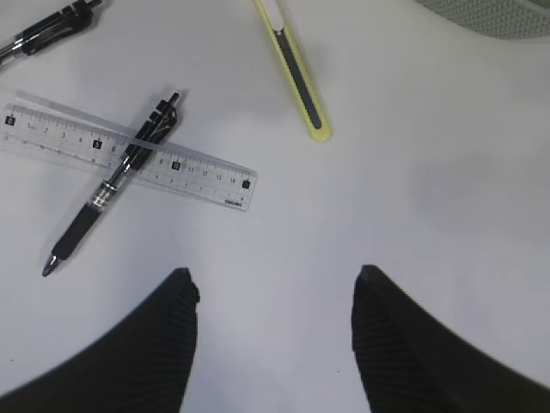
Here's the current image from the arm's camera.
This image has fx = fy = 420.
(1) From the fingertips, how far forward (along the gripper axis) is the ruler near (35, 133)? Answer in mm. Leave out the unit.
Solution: 157
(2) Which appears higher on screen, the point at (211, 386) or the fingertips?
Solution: the fingertips
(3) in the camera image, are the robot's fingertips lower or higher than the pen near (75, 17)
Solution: lower
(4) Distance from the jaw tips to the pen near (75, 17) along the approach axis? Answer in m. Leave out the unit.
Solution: 0.193
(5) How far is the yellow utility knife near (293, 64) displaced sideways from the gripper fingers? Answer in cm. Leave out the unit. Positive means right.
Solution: +1.8
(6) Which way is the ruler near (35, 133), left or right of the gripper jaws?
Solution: left
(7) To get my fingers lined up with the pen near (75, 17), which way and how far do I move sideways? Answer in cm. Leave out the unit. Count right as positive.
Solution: -12.0
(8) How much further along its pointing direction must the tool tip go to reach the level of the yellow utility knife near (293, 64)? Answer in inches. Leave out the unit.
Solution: 7.9
